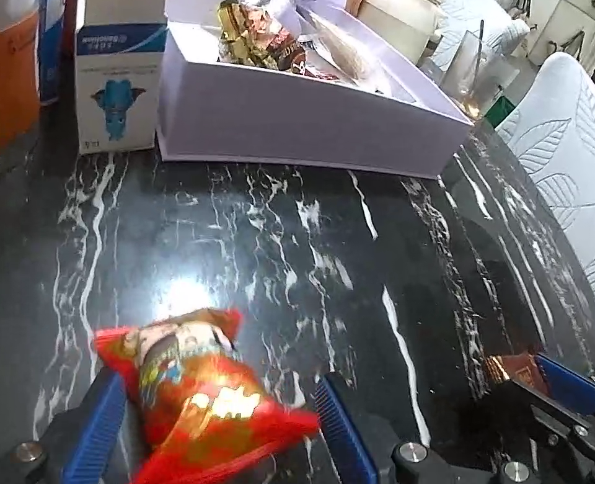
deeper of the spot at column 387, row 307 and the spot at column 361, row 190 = the spot at column 361, row 190
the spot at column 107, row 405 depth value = 3.2 inches
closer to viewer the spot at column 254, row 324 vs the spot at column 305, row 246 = the spot at column 254, row 324
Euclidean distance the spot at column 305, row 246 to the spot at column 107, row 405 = 4.9 inches
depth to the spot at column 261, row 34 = 9.0 inches
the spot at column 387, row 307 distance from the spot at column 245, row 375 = 4.2 inches
